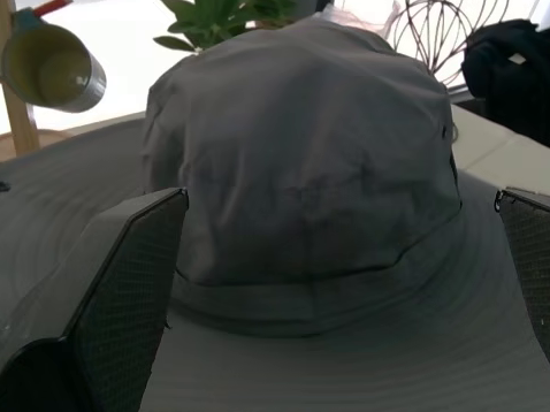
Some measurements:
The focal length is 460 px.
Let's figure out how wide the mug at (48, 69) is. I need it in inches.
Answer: Around 4.2 inches across.
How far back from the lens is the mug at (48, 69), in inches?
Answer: Around 17.9 inches.
